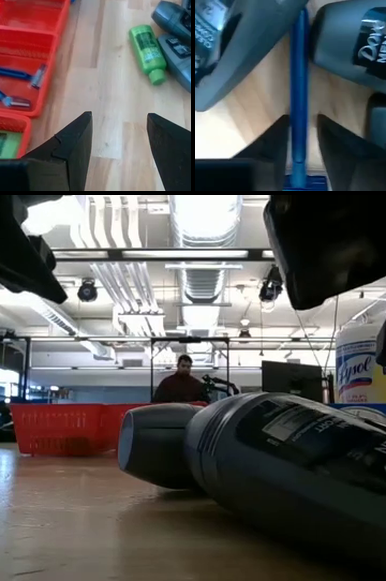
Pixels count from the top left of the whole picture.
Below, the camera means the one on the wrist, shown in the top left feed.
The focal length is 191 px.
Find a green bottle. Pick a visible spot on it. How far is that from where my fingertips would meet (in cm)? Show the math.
Where the fingertips would meet: at (120, 120), depth ≈ 11.0 cm
Green bottle: at (148, 52), depth ≈ 27.9 cm
Ahead = object depth - fingertip depth = 27.9 - 11.0 = 16.9 cm
Right of the fingertips ≈ 5.7 cm
Down from the fingertips ≈ -7.0 cm
Total distance = sqrt(ahead^2 + right^2 + down^2) = sqrt(16.9^2 + 5.7^2 + (-7.0)^2) = 19.2 cm
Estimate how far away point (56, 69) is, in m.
0.29
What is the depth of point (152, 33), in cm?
29.6
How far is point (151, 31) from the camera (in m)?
0.30
